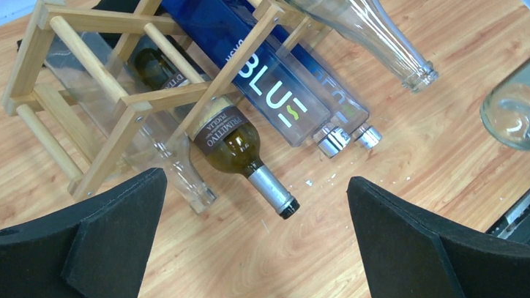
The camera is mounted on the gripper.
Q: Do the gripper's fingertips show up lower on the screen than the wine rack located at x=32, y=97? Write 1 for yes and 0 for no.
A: 1.
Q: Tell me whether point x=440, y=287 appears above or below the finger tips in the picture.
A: Below.
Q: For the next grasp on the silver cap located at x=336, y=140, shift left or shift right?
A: Right.
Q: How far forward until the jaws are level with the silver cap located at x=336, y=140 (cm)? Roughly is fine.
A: ~14 cm.
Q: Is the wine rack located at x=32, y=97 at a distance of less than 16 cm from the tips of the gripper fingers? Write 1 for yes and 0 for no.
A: 0
